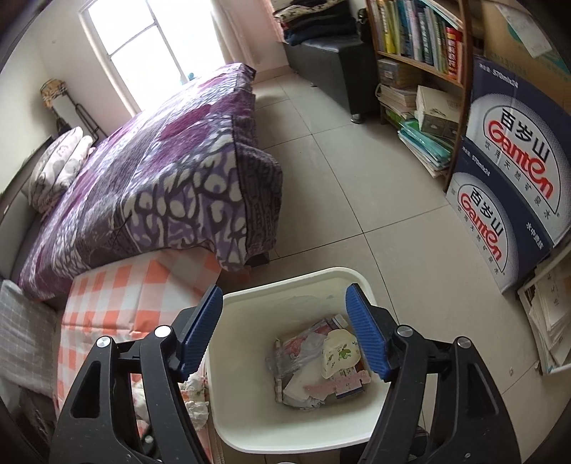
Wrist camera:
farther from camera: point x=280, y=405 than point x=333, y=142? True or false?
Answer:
false
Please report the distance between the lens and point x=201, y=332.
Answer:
approximately 8.3 cm
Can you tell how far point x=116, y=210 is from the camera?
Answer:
approximately 38.2 cm
